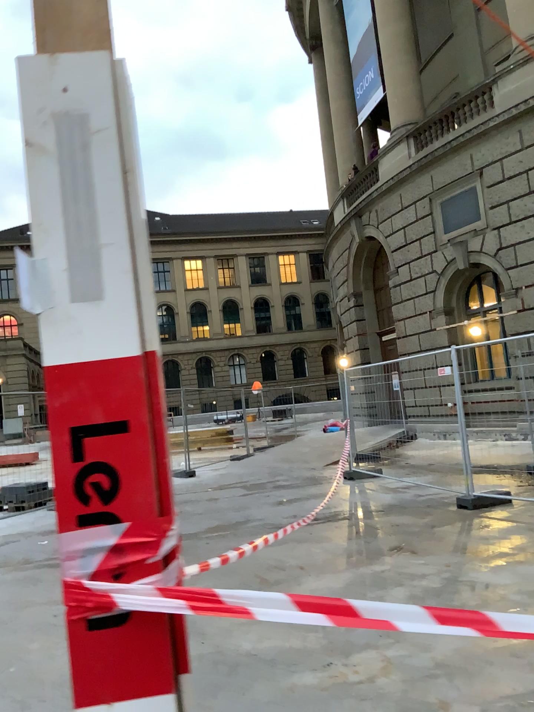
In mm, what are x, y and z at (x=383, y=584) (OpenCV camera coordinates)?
(894, 1785, 4473)

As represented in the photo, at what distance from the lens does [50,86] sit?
930mm

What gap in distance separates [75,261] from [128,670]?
0.61 metres

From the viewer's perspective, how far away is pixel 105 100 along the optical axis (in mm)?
934

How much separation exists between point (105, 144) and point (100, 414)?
1.38ft

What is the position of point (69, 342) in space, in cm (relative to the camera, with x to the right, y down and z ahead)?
(-30, -1, 90)

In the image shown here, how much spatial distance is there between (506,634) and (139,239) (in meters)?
3.49

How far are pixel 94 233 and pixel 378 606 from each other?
152 inches

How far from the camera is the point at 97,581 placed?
876 millimetres

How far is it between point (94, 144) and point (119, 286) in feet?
0.76

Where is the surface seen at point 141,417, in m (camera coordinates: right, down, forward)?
(-0.19, 0.10, 0.90)

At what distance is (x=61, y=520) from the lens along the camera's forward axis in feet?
2.97

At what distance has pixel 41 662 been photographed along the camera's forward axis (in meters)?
3.46

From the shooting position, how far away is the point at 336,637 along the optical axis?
3.59 meters

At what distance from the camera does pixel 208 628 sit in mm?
3918

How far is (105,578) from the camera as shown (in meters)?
0.88

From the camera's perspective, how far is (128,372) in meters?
0.90
